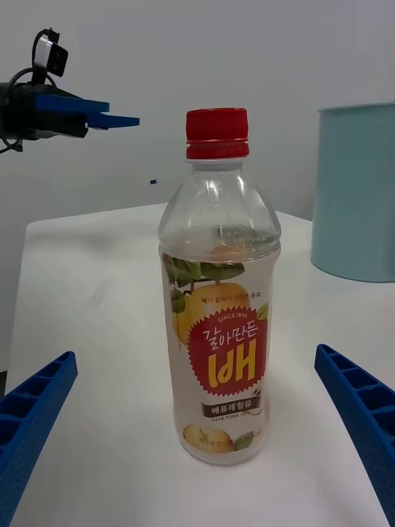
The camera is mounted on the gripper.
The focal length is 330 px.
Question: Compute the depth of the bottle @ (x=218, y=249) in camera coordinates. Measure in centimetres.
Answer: 15.6 centimetres.

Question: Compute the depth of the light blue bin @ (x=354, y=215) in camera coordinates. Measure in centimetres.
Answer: 41.5 centimetres.

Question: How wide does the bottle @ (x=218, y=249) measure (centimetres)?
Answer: About 5.9 centimetres, judging by the image.

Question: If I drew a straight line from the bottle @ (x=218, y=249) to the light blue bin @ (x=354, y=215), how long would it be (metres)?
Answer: I get 0.329 metres.

